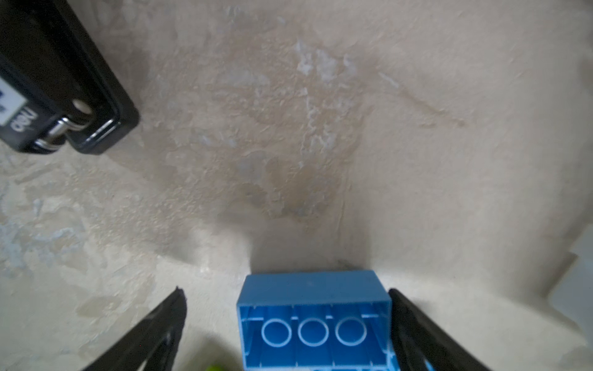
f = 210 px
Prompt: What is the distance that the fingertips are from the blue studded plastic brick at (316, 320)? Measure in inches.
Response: 0.6 in

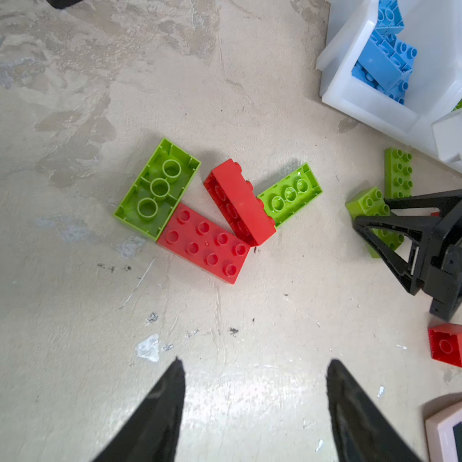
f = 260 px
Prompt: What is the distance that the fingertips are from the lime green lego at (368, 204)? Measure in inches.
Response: 8.7 in

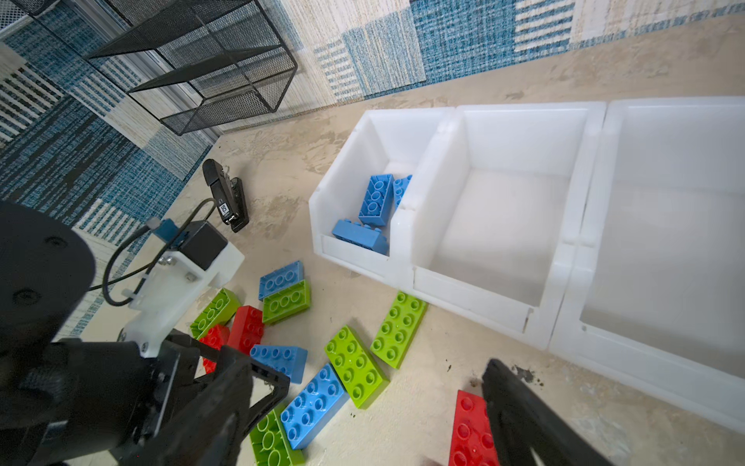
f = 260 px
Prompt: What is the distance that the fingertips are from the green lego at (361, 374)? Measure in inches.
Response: 6.3 in

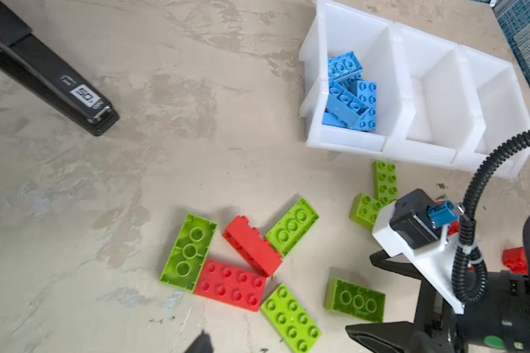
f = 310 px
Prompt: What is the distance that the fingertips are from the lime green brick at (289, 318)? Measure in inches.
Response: 9.3 in

